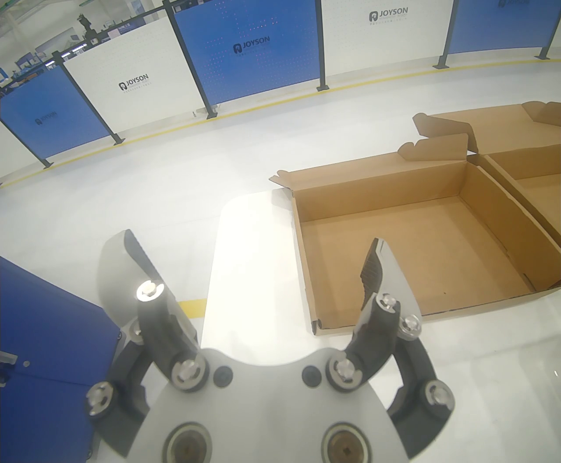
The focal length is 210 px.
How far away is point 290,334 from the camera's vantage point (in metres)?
0.298

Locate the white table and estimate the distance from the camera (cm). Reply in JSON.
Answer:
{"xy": [245, 285], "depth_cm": 35.9}

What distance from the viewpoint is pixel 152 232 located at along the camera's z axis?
1594 mm

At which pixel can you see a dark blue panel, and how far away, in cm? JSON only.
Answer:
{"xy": [48, 320], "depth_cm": 73.5}

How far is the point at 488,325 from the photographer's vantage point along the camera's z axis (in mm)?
245

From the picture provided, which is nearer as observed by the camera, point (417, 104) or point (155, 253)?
point (155, 253)

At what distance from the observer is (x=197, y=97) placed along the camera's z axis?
2704 millimetres

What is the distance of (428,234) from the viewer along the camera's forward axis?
0.341 m

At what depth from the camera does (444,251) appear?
31.7cm

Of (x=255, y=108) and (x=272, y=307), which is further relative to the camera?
(x=255, y=108)

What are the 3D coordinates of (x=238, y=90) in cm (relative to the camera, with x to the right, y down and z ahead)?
(-43.7, -182.6, 267.9)

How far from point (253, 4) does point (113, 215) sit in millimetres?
2506

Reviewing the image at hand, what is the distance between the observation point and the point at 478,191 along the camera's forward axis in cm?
33.2

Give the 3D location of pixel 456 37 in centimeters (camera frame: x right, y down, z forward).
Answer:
(218.6, -229.1, 217.5)

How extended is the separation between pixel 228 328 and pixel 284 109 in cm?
274.1

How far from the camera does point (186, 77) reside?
8.207ft

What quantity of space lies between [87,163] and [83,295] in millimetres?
2355

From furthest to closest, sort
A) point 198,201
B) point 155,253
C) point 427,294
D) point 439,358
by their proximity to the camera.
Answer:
point 198,201 → point 155,253 → point 427,294 → point 439,358

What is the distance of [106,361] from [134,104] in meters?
3.052
